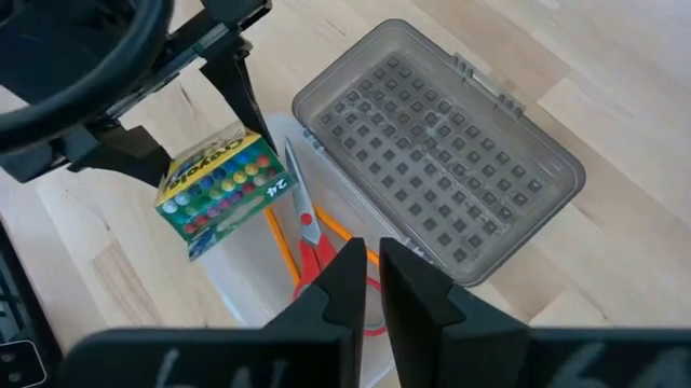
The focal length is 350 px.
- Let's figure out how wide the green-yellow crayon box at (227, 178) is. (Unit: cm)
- Maybe 7.0 cm.
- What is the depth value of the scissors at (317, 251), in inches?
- 12.2 in from the camera.
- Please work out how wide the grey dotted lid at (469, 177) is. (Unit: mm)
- Approximately 149 mm.
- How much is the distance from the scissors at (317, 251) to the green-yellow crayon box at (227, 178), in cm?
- Straight line: 13.0 cm.
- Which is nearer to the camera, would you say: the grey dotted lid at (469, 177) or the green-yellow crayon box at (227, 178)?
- the green-yellow crayon box
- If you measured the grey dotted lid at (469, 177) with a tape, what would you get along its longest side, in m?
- Probably 0.236 m.
